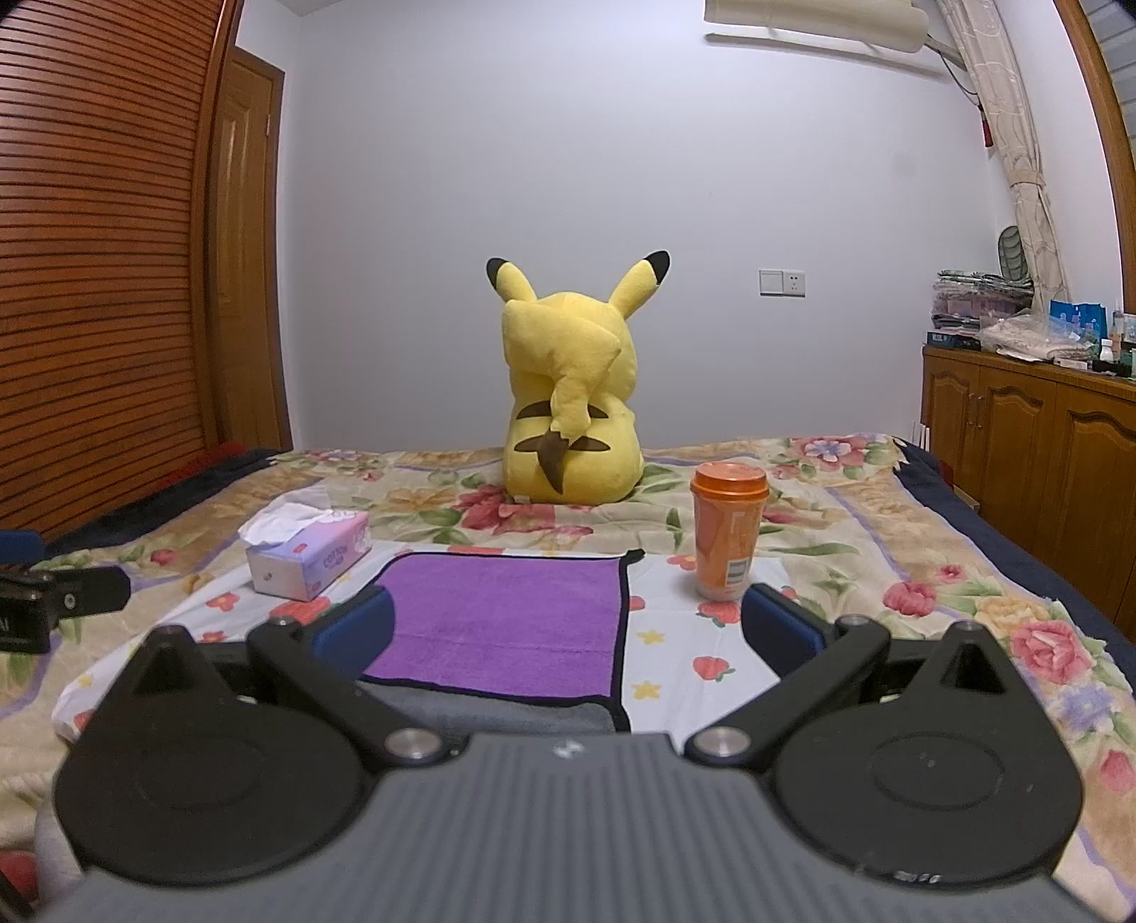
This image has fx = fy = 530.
Q1. Sliding a ruler held flat across the picture from its bottom edge upward, which of the orange cup or the yellow plush toy does the ruler reach first?
A1. The orange cup.

Q2. If you crop this photo from the top edge downward, is the orange cup the last of the two to be cut away, compared with the yellow plush toy?
A2. Yes.

